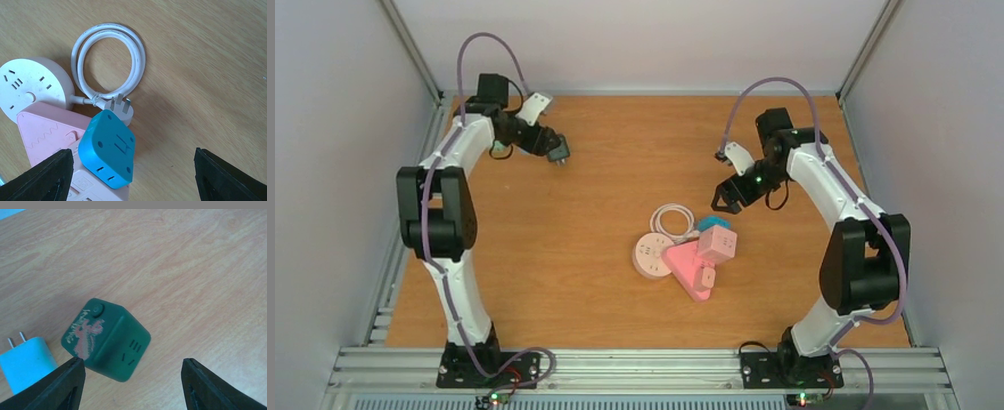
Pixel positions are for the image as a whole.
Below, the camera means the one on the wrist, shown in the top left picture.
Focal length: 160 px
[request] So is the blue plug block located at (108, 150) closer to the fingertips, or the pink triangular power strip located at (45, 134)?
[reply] The blue plug block.
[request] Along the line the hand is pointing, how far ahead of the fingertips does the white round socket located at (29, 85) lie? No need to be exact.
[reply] Roughly 12 cm.
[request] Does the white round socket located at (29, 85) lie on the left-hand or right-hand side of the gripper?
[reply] Left.
